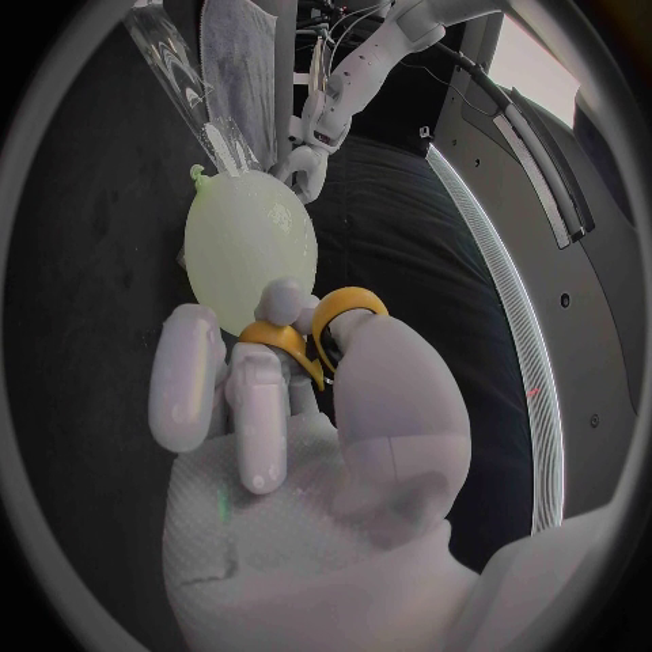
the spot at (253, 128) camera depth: 26.1 cm
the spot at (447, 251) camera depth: 118.5 cm
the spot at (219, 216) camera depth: 13.8 cm
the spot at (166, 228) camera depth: 14.6 cm
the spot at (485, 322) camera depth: 98.1 cm
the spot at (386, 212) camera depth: 122.6 cm
